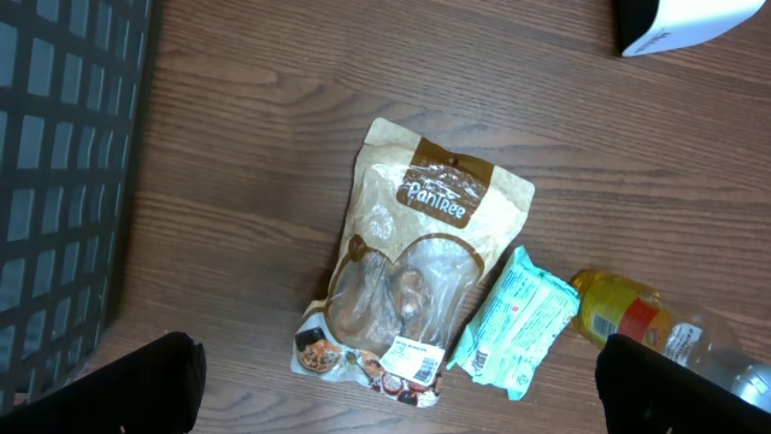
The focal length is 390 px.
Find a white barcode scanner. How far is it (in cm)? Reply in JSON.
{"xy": [663, 24], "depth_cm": 29.3}
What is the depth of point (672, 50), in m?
0.352
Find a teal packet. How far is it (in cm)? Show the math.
Location: (528, 309)
Opposite edges: (480, 383), (550, 274)
Apparent span = sqrt((550 - 480)**2 + (383 - 274)**2) = 130 px
Real span ~ 11.6 cm
Distance from the camera = focal length * real span / apparent span = 390 * 11.6 / 130 = 34.8 cm
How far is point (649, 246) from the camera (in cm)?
37.0
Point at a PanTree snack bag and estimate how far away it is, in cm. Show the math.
Location: (440, 205)
Opposite edges: (360, 384), (455, 154)
Apparent span = sqrt((455 - 360)**2 + (384 - 154)**2) = 249 px
Real span ~ 21.3 cm
Distance from the camera = focal length * real span / apparent span = 390 * 21.3 / 249 = 33.4 cm
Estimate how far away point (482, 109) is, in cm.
34.5
